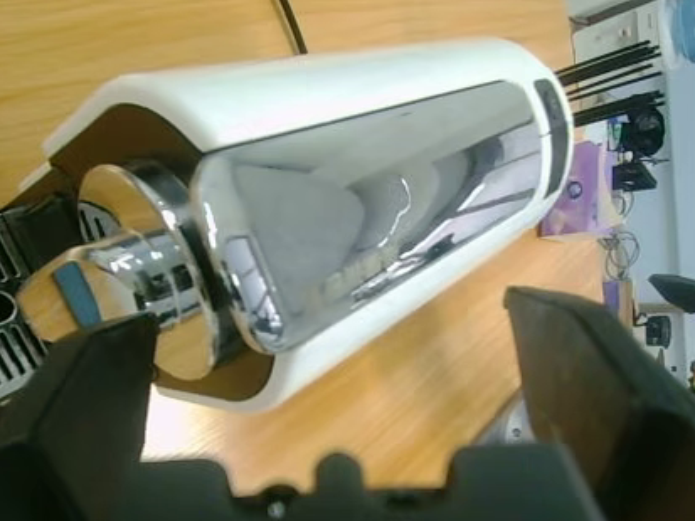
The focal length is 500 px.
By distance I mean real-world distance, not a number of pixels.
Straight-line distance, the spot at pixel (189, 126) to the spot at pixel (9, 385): one hundred ninety-three millimetres.
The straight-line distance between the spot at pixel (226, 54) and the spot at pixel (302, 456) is three hundred ten millimetres.
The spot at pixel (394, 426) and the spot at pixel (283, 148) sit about four hundred twelve millimetres from each other.
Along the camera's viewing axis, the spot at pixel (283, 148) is one hundred thirty millimetres out.
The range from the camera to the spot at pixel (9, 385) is two hundred twenty-nine millimetres.
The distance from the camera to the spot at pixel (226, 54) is three hundred seventy-four millimetres.
